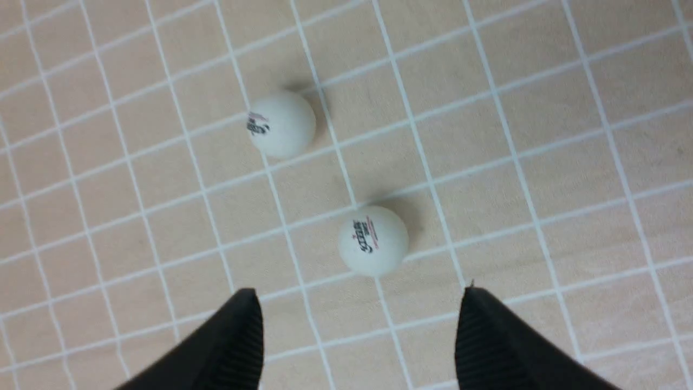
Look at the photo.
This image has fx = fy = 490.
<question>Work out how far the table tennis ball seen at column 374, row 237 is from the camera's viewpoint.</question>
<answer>Roughly 25.5 centimeters.</answer>
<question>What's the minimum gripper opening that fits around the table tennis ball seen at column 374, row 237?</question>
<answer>I'd put it at 3.8 centimeters.</answer>
